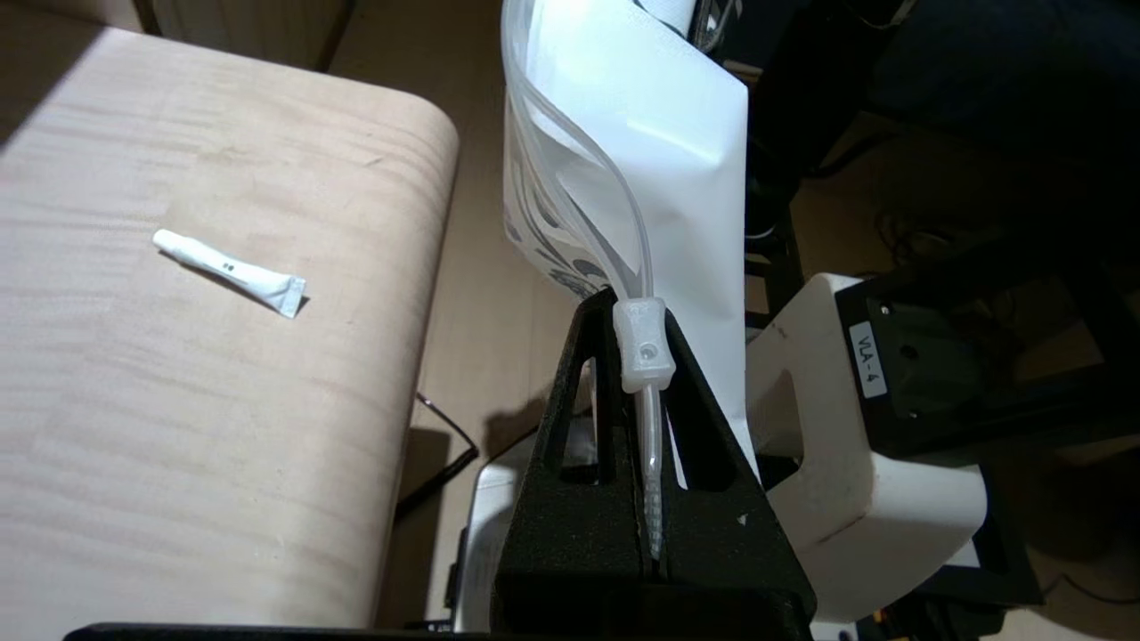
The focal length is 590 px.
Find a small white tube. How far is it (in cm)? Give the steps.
Position in the image: (274, 288)
Opposite edges: (159, 249), (300, 299)
Span in the image = sqrt((300 - 159)**2 + (299 - 249)**2) = 150 px
Physical span ~ 6.9 cm
Depth = focal length * physical span / span in the image = 590 * 6.9 / 150 = 27.1 cm
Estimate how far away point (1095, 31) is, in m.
1.164
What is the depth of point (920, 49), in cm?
123.4
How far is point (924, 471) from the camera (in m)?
0.260
